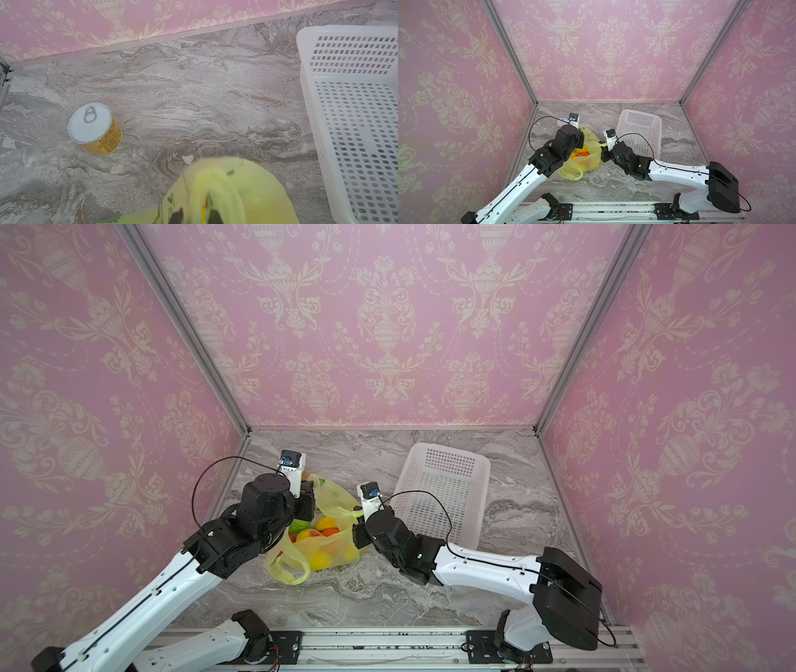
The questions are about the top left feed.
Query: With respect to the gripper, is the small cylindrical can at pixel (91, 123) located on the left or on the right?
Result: left
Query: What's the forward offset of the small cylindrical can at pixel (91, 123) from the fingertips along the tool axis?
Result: 26.4 centimetres
